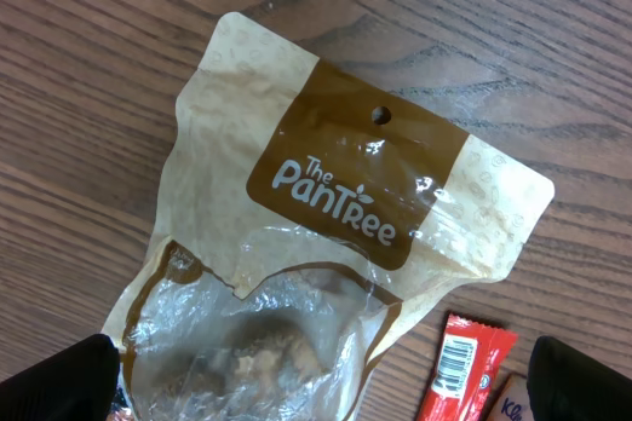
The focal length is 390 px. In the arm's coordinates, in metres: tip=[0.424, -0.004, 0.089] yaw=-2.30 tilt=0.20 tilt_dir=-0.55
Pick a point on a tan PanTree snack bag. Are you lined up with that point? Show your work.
Tan PanTree snack bag: pixel (343, 209)
Going straight down, the gripper lands at: (321, 259)
Gap right in the image ≈ 0.008 m
Gap up in the image ≈ 0.022 m
Image right, in the arm's axes = (cos(yaw), sin(yaw)) = (cos(-2.30), sin(-2.30)) = (-0.666, -0.746)
Image up, in the arm's axes = (-sin(yaw), cos(yaw)) = (0.746, -0.666)
Move = gap right · image right + gap up · image up = 0.008 · (-0.666, -0.746) + 0.022 · (0.746, -0.666) = (0.011, -0.021) m
Target = tip + move = (0.424, -0.004) + (0.011, -0.021) = (0.435, -0.025) m
Length of the move = √(0.011² + (-0.021)²) = 0.024 m
Lined up (within 0.02 m)? 0.024 ≥ 0.02, so no
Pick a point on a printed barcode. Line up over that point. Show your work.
Printed barcode: pixel (458, 350)
Going straight down, the gripper lands at: (321, 259)
Gap right in the image ≈ 0.066 m
Gap up in the image ≈ -0.052 m
Image right, in the arm's axes = (cos(yaw), sin(yaw)) = (cos(-2.30), sin(-2.30)) = (-0.666, -0.746)
Image up, in the arm's axes = (-sin(yaw), cos(yaw)) = (0.746, -0.666)
Move = gap right · image right + gap up · image up = 0.066 · (-0.666, -0.746) + (-0.052) · (0.746, -0.666) = (-0.083, -0.015) m
Target = tip + move = (0.424, -0.004) + (-0.083, -0.015) = (0.341, -0.019) m
Length of the move = √((-0.083)² + (-0.015)²) = 0.084 m
Lined up to begin with (within 0.02 m)? 0.084 ≥ 0.02, so no
